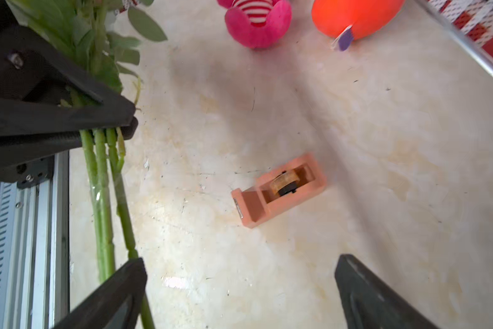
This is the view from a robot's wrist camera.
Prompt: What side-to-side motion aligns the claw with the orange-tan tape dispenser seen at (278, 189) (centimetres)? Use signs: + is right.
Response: 4.8

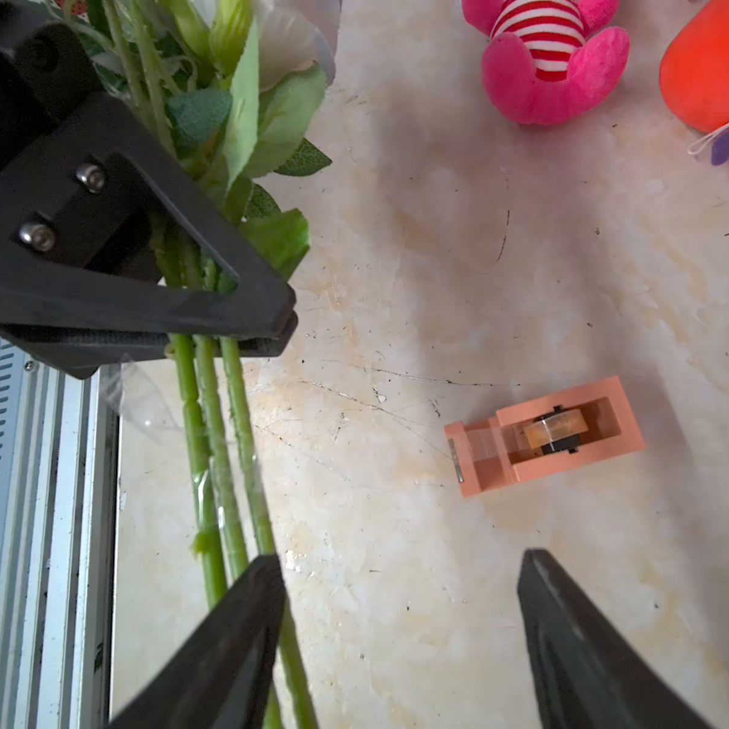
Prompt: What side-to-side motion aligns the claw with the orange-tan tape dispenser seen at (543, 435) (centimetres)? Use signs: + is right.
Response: 9.1

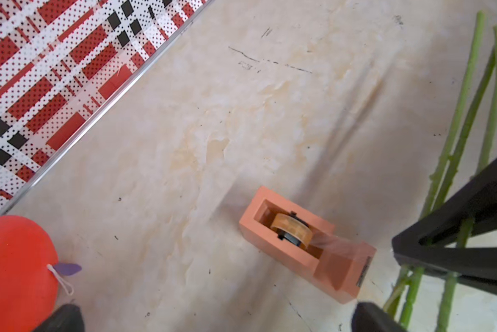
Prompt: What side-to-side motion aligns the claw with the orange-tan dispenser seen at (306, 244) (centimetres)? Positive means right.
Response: 7.9

